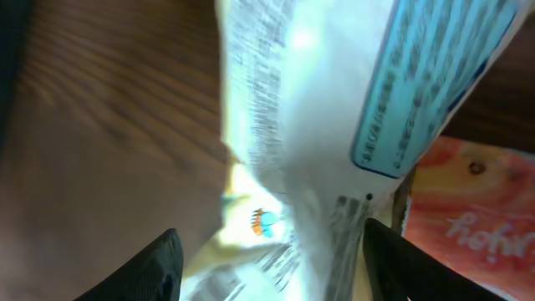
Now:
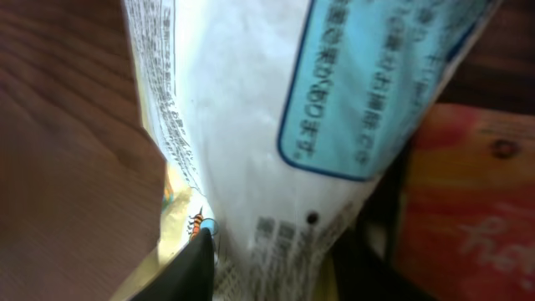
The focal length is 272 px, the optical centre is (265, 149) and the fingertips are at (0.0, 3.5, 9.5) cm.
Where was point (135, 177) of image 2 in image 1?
[191, 180]
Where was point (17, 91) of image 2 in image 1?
[89, 104]
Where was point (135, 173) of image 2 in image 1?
[192, 177]
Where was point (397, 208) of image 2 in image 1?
[405, 207]
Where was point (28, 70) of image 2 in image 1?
[102, 88]
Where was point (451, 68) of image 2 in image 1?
[450, 115]
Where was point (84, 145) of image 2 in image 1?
[146, 151]
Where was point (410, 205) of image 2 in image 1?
[413, 205]
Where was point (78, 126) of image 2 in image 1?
[142, 136]
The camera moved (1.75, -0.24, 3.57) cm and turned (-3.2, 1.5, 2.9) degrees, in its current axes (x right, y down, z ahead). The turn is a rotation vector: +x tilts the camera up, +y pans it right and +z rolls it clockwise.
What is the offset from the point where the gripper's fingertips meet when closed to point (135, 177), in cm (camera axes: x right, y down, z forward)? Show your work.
In image 1: (191, 180)
Lens distortion: small
Without the rotation = (191, 180) rotated by (3.2, -1.5, -2.9) degrees = (185, 169)
Parallax in x = 185 - 135 = 50 px
Pixels from centre = 185 - 265 = -80 px
Depth = (focal length * move right - pixels from centre * move ahead) / parallax = (272 * 1.75 - (-80) * 3.57) / 50 = (476 - (-285.6)) / 50 = 761.6 / 50 = 15.2 cm
Right of the camera = (x - centre x) * depth / focal length = (135 - 265) * 15.2 / 272 = -7.3 cm
Down from the camera = (y - centre y) * depth / focal length = (177 - 149) * 15.2 / 272 = 1.6 cm
From the fingertips = (right, down, depth) - fingertips = (-7.3, 1.6, 15.2) - (0.0, 3.5, 9.5) = (-7.3, -1.9, 5.7) cm
Between the fingers? no
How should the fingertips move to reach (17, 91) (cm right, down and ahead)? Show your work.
In image 1: (89, 104)
Lens distortion: small
Without the rotation = (89, 104) rotated by (3.2, -1.5, -2.9) degrees = (74, 97)
Parallax in x = 74 - 17 = 57 px
Pixels from centre = 74 - 265 = -191 px
Depth = (focal length * move right - pixels from centre * move ahead) / parallax = (272 * 1.75 - (-191) * 3.57) / 57 = (476 - (-681.87)) / 57 = 1157.87 / 57 = 20.3 cm
Right of the camera ≈ -18.7 cm
Down from the camera ≈ -4.4 cm
From the fingertips = (right, down, depth) - fingertips = (-18.7, -4.4, 20.3) - (0.0, 3.5, 9.5) = (-18.7, -7.9, 10.8) cm
Between the fingers? no
